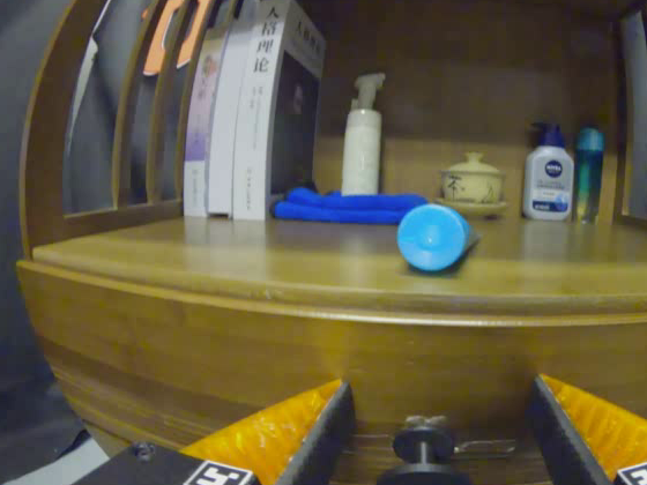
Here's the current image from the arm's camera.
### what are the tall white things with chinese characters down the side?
thick books

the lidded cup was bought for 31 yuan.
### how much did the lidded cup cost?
it cost 31 yuan.

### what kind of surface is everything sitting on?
it's all on a glossy brown wooden shelf.

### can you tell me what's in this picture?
a gripper with orange fingers faces a shelf holding some books, a blue cloth, a lidded cup, a few bottles and a light blue round-ended item.

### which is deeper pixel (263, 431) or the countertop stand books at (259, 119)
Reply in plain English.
Depth comparison of pixel (263, 431) and the countertop stand books at (259, 119): the farther is the countertop stand books at (259, 119).

